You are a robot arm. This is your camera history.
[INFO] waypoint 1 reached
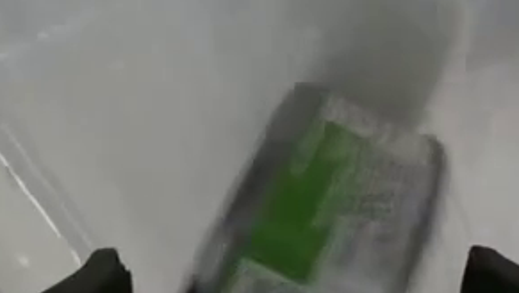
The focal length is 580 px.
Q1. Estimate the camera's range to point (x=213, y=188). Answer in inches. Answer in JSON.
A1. {"result_in": 7.3}

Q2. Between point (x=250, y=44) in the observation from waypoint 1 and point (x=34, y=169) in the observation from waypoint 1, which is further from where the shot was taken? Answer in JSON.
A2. {"result": "point (x=34, y=169) in the observation from waypoint 1"}

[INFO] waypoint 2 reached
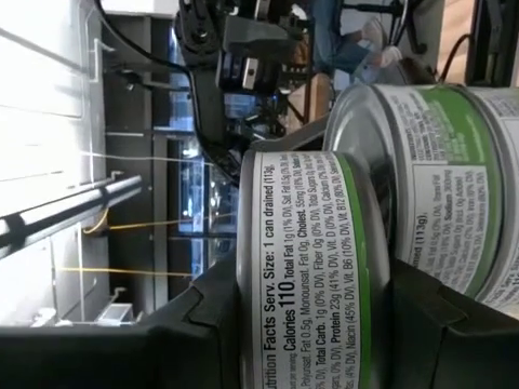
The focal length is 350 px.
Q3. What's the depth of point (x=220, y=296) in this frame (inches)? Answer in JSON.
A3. {"result_in": 2.7}

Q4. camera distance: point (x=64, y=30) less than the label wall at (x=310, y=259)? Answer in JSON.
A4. {"result": false}

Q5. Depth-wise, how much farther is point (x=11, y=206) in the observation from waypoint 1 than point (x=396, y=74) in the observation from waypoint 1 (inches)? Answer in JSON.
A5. {"result_in": 2.8}

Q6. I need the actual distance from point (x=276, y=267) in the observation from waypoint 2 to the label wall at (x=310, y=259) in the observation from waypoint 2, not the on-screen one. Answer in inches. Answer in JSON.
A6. {"result_in": 0.3}

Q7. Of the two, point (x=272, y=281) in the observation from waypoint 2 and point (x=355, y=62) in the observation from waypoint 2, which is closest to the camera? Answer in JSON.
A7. {"result": "point (x=272, y=281) in the observation from waypoint 2"}

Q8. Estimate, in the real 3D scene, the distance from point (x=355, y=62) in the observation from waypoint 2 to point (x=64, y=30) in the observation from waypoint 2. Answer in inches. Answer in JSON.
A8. {"result_in": 117.8}

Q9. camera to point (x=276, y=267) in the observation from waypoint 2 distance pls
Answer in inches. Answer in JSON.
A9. {"result_in": 2.9}

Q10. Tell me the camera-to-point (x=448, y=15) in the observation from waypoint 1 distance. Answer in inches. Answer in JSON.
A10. {"result_in": 5.4}

